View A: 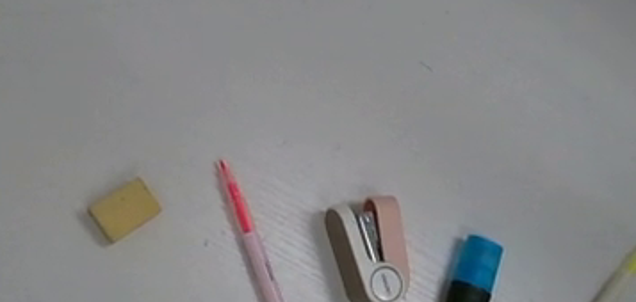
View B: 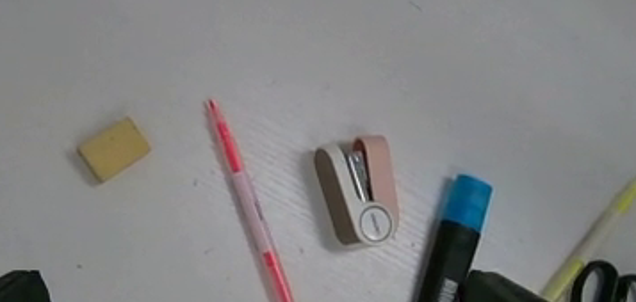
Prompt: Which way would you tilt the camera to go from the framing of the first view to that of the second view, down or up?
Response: down

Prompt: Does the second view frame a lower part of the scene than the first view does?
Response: yes

